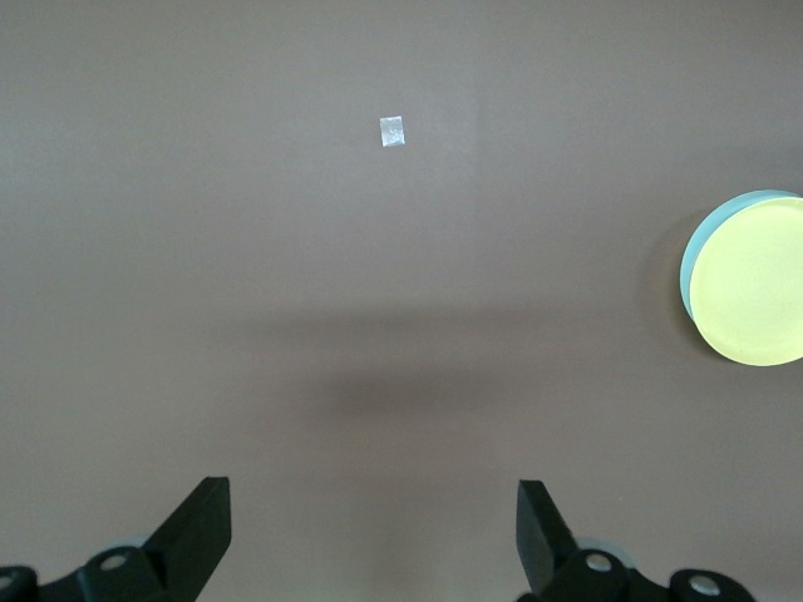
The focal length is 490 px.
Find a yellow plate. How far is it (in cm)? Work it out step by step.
Location: (745, 289)
Opposite edges: (746, 208), (746, 363)
Span in pixels = 363 - 208 = 155 px
Real span ≈ 17.6 cm
Distance = focal length × real span / span in pixels = 490 × 17.6 / 155 = 55.6 cm
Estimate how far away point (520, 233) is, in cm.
54.3
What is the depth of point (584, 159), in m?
0.528
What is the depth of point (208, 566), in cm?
13.2
